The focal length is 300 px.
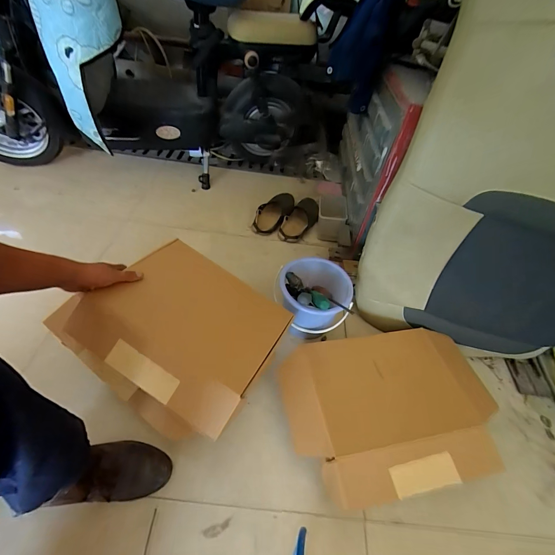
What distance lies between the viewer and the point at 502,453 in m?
0.711

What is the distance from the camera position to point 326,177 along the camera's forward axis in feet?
5.010

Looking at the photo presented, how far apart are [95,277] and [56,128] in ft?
3.476

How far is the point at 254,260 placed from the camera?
105.3 centimetres

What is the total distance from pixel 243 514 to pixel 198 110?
1328 mm

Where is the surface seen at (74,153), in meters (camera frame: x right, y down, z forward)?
(-0.973, -0.595, 1.436)

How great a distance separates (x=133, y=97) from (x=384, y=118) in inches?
38.55

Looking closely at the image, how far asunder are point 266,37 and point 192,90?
0.362 metres

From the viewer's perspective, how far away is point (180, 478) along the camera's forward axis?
0.622m

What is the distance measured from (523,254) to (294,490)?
0.698 m

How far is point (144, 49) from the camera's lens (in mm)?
1453

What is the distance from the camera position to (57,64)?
0.808 meters

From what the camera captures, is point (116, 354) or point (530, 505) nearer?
point (116, 354)

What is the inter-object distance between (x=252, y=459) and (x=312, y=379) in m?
0.218

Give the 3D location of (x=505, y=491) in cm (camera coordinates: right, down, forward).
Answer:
(50.4, 47.3, 66.0)

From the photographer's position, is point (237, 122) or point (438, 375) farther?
point (237, 122)

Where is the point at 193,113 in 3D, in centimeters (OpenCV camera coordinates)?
(-33.6, -65.2, 119.0)

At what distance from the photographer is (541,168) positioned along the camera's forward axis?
0.539m

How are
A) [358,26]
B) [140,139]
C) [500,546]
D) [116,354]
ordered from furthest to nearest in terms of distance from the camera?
[140,139] > [358,26] > [500,546] > [116,354]

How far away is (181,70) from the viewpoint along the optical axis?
144.1cm

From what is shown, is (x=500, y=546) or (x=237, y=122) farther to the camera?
(x=237, y=122)

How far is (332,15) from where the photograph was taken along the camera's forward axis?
3.810 ft

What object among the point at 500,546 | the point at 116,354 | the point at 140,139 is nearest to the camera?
the point at 116,354
